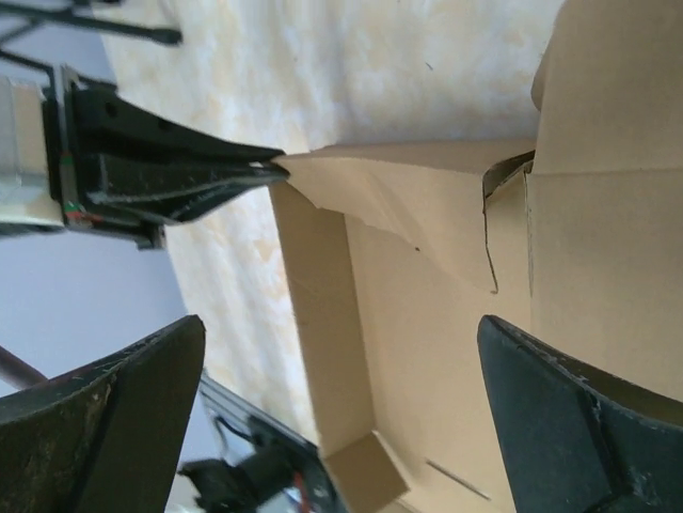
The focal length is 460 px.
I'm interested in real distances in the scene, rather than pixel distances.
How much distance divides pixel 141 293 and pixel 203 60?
446 millimetres

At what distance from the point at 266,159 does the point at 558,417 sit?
24.5 cm

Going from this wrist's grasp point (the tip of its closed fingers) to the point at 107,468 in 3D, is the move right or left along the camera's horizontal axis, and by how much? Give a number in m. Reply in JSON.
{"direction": "left", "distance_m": 0.044}

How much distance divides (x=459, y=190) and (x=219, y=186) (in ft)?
0.531

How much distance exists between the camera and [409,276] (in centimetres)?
32.9

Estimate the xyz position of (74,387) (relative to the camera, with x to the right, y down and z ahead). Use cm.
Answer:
(-5.0, 2.4, 8.6)

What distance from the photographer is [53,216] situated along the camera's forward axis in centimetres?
22.3

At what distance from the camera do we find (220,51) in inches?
17.08

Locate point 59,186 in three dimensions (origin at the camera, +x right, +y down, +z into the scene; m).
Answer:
(-0.135, -0.033, 0.222)

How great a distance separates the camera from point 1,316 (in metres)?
0.657

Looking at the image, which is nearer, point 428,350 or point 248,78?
point 428,350

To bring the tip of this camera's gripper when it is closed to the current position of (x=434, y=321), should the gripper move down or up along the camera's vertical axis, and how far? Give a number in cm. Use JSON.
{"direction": "down", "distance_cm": 2.4}

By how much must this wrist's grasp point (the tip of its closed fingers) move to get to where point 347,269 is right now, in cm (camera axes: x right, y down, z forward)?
(0.5, -1.1, 22.7)

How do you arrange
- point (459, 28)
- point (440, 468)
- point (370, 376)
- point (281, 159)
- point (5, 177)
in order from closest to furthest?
1. point (5, 177)
2. point (459, 28)
3. point (281, 159)
4. point (440, 468)
5. point (370, 376)

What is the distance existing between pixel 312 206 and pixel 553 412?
27.0 cm

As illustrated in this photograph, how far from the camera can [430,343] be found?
332mm

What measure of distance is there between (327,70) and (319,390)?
251 mm

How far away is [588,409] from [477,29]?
8.25 inches

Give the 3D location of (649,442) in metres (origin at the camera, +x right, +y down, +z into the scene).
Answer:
(0.044, 0.027, 0.064)

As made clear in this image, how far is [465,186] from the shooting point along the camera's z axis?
0.611 feet

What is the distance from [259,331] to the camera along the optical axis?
1.867 feet

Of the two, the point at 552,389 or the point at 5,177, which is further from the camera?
the point at 5,177

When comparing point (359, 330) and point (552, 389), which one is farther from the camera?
point (359, 330)

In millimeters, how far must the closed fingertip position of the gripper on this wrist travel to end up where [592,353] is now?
105

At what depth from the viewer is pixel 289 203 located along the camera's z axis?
13.19 inches

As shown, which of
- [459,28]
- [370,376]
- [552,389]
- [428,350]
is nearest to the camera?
[552,389]

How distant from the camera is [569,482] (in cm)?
8.6
